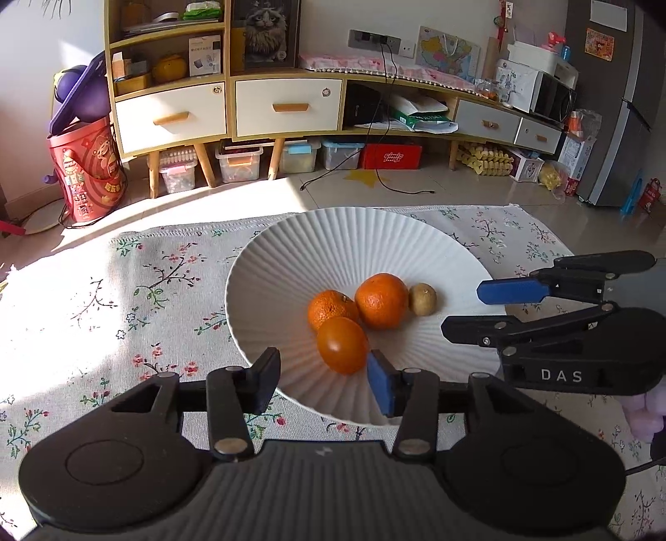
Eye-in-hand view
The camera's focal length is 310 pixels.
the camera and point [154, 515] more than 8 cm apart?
nope
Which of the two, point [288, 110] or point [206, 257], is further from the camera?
point [288, 110]
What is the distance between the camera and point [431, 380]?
9.5 cm
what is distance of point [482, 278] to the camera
23.7 cm
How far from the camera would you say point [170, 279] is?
25.6 cm
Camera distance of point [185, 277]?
26.2 cm
